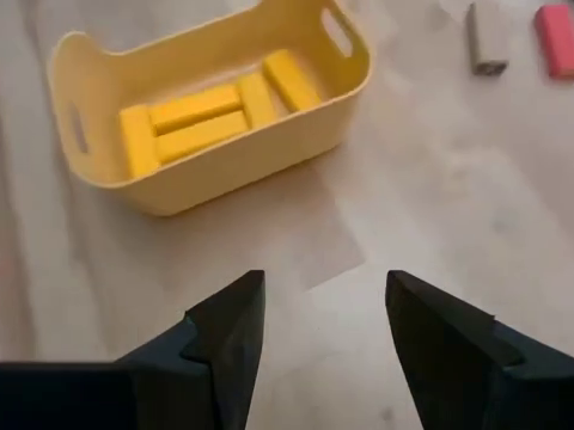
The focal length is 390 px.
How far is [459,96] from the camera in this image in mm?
324

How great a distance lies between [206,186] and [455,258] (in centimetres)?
18.0

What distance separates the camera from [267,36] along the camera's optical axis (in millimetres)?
333

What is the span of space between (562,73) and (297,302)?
289mm

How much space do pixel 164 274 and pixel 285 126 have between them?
5.41 inches

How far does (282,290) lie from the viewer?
0.878ft

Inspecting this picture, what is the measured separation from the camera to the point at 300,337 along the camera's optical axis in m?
0.25

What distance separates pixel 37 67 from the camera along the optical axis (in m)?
0.37

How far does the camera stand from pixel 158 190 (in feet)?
0.80

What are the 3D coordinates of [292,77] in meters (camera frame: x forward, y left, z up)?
(0.322, -0.004, 0.115)

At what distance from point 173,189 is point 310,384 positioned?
5.97 inches

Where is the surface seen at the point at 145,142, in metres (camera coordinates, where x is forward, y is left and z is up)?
(0.305, 0.112, 0.057)

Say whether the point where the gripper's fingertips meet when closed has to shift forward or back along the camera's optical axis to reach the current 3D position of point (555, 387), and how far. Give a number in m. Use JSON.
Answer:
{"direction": "back", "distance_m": 0.062}

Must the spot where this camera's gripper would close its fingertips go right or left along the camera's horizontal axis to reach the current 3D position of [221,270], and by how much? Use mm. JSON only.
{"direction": "left", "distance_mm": 59}

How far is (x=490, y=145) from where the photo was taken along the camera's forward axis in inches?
11.90

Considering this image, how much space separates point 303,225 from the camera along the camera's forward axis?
28.6cm

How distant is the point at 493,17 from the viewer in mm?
348

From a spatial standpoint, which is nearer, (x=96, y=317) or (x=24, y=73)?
(x=96, y=317)

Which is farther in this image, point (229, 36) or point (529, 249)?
point (229, 36)

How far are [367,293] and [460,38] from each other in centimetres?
25.4

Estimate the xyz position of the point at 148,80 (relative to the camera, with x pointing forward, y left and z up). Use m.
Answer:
(0.325, 0.116, 0.113)

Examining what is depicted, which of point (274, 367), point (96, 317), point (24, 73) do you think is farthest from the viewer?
point (24, 73)

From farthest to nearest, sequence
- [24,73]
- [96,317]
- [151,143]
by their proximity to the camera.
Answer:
1. [24,73]
2. [151,143]
3. [96,317]

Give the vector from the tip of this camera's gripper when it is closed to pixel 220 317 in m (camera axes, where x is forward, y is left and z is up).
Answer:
(-0.036, 0.025, 0.000)

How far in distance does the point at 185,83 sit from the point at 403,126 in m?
0.19

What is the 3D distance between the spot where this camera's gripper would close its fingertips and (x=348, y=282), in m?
0.16

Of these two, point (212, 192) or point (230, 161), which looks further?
point (212, 192)
